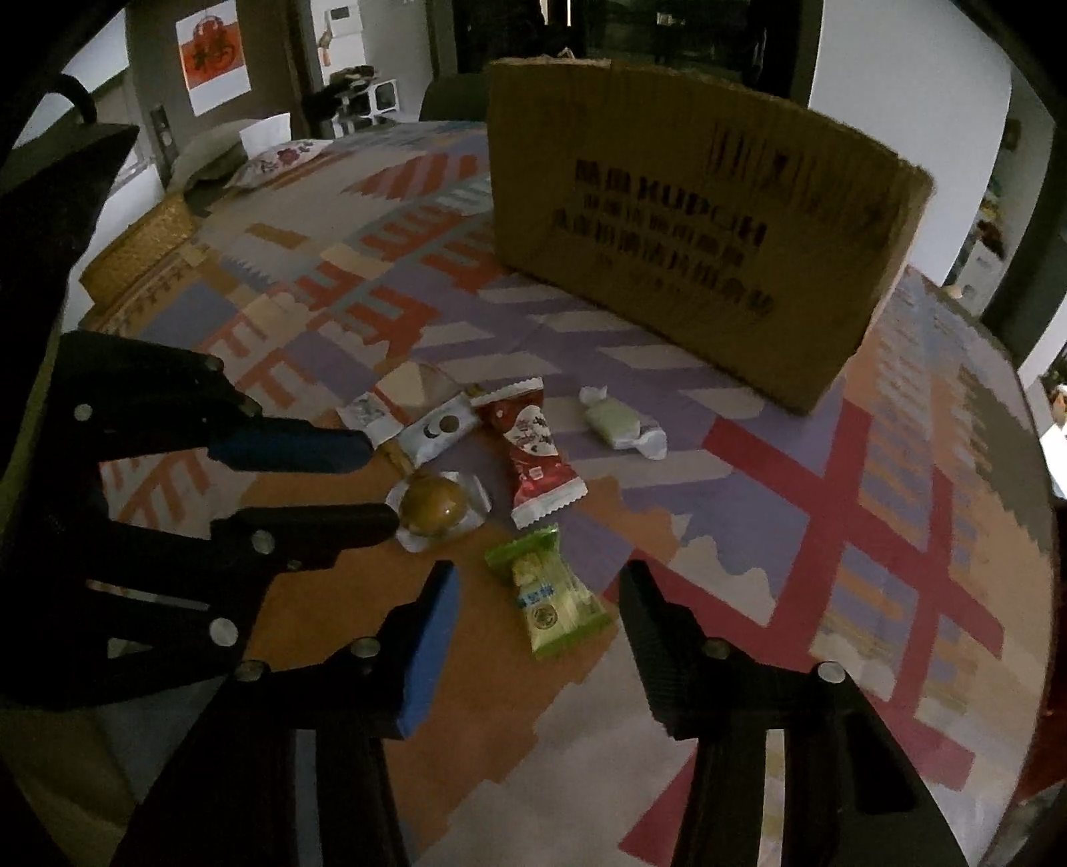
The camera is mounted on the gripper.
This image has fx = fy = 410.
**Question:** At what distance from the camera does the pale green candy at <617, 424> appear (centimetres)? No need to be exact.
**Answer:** 19

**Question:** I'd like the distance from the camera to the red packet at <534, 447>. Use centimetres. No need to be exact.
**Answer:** 17

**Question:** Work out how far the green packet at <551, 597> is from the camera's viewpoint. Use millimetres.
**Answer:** 144

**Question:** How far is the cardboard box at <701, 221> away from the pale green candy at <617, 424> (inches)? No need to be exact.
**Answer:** 4

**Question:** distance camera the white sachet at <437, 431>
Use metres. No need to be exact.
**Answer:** 0.19

